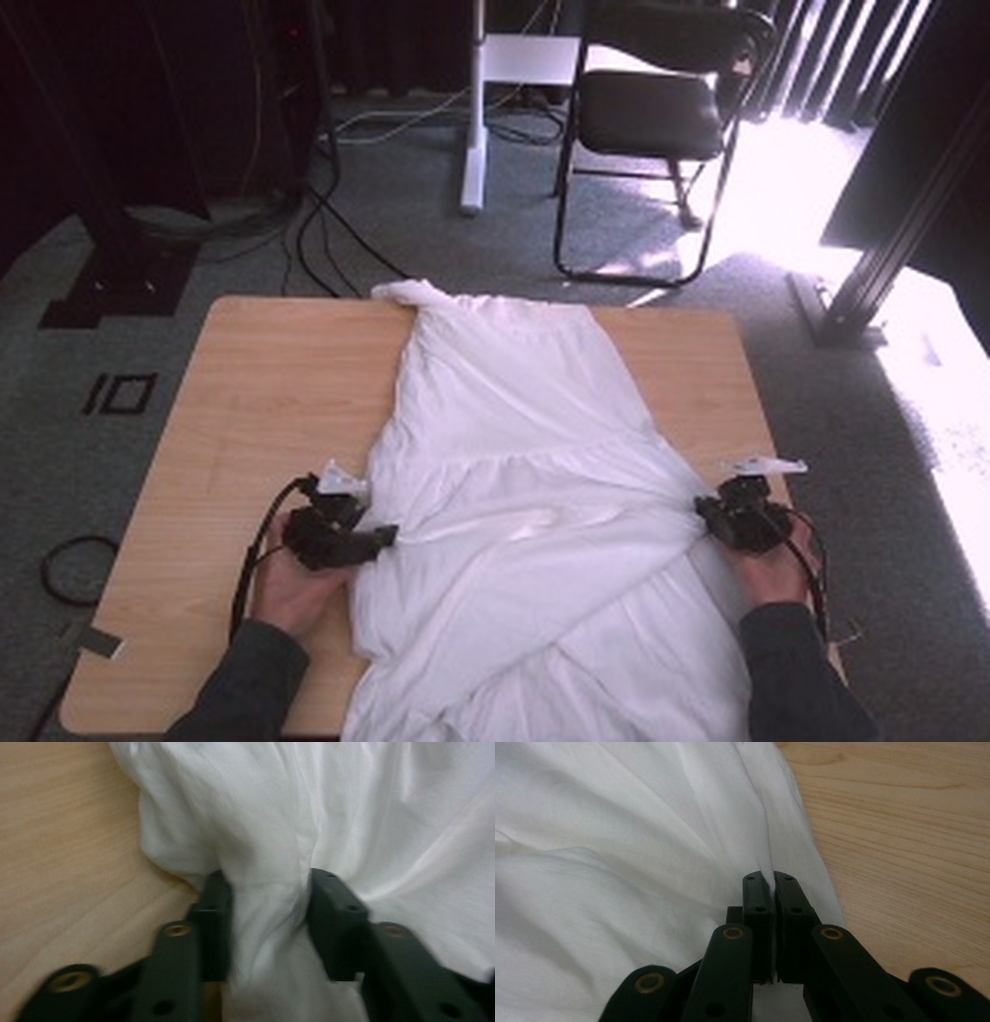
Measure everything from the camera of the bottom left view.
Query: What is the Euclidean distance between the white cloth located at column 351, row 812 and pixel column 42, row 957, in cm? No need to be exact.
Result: around 15 centimetres
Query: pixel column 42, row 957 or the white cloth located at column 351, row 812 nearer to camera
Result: pixel column 42, row 957
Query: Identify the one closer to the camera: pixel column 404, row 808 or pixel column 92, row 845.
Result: pixel column 92, row 845
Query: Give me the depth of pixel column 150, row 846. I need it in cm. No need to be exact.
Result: around 10 centimetres
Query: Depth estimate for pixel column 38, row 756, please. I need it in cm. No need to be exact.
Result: around 13 centimetres
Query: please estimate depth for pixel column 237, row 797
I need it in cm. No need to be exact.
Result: around 8 centimetres
